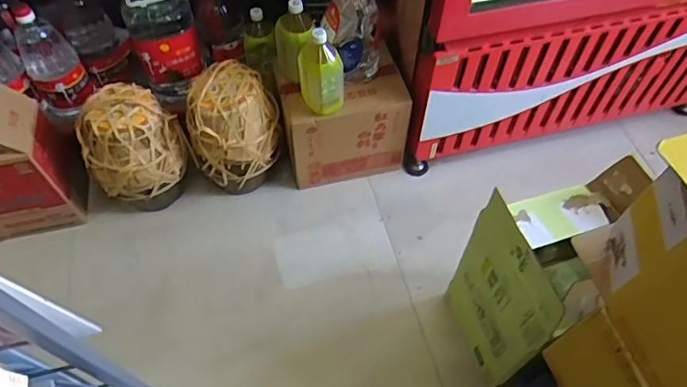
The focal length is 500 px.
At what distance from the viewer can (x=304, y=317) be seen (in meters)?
1.126

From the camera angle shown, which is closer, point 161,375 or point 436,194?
point 161,375

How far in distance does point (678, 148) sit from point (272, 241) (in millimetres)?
936

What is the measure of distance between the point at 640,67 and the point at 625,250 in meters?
0.892

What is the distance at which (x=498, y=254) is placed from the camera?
85.3cm

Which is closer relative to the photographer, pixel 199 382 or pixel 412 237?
pixel 199 382

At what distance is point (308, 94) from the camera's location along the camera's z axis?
109.8 cm

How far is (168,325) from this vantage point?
112.5 cm

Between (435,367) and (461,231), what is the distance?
33.8 cm

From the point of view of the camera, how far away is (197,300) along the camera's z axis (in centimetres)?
114.9

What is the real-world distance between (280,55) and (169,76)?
28.1 cm

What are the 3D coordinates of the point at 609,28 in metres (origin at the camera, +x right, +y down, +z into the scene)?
(0.591, -0.366, 1.114)

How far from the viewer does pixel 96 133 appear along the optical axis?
105.3 cm

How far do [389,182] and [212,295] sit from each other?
0.548m

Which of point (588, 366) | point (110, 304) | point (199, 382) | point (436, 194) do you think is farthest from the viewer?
point (436, 194)

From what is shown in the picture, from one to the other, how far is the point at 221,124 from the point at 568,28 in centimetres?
77.8

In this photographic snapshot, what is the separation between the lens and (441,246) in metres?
1.220

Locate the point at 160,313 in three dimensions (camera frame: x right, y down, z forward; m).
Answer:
(-0.418, 0.274, 1.145)

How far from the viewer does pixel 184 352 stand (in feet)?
3.576

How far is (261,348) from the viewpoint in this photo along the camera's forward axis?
1086 mm

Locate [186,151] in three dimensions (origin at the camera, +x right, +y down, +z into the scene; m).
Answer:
(-0.379, -0.102, 1.206)

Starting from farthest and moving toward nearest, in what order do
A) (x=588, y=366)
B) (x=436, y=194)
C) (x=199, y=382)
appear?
(x=436, y=194) > (x=199, y=382) > (x=588, y=366)

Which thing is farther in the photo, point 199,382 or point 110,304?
point 110,304
